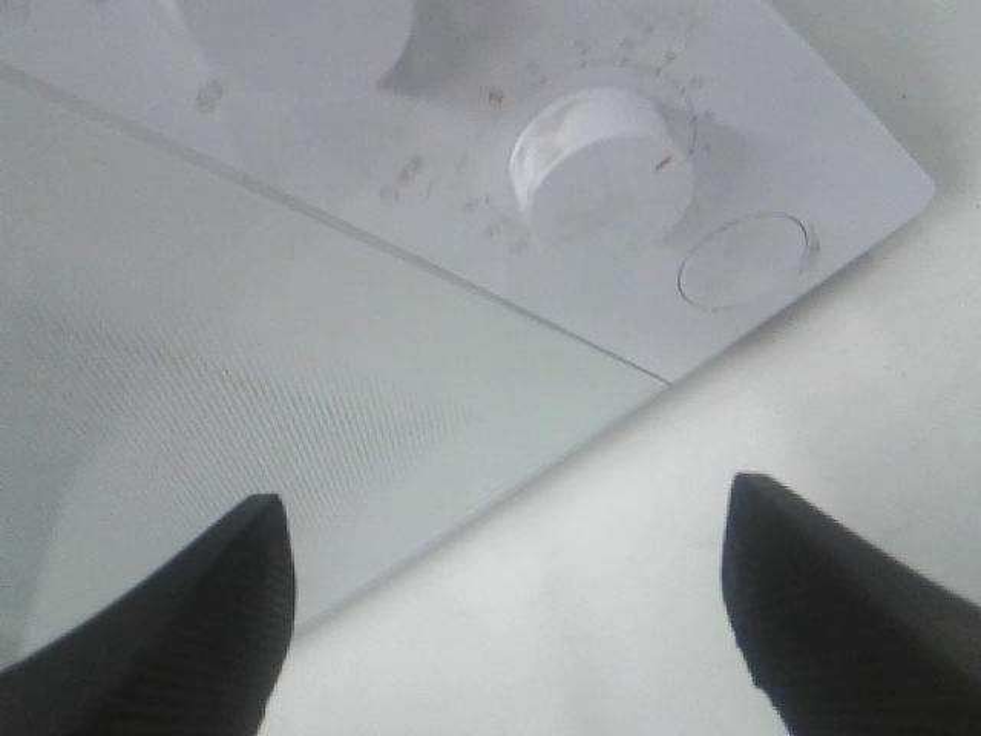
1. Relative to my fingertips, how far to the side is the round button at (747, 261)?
6.7 centimeters to the right
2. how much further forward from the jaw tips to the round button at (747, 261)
roughly 8.9 centimeters
